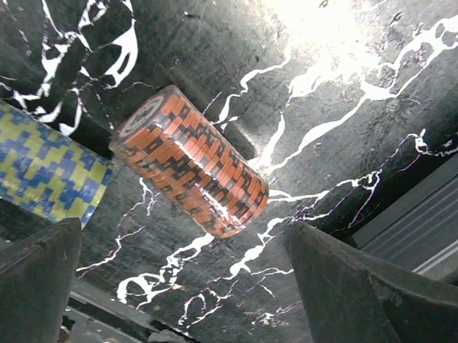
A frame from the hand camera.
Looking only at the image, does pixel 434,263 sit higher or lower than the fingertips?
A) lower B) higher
A
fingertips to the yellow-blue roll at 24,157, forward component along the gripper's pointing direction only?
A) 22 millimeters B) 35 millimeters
A
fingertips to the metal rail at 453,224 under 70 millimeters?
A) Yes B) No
B
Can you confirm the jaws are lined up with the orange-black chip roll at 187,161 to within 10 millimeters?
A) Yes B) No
B
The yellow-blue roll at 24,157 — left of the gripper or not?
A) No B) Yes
B
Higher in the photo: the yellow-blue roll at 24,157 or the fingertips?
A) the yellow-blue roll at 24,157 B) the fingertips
A
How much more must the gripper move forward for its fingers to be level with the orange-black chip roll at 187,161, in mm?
20 millimeters
